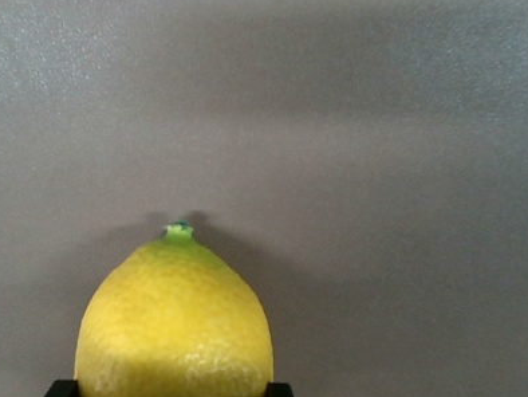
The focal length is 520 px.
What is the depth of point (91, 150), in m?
0.179
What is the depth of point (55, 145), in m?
0.179
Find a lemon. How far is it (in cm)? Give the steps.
Position in the image: (174, 364)
Endpoints: (75, 374), (271, 374)
Span in the image = 271 - 75 = 196 px
Physical span: about 5.5 cm
Depth = focal length * physical span / span in the image = 520 * 5.5 / 196 = 14.6 cm
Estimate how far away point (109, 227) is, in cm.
18.7
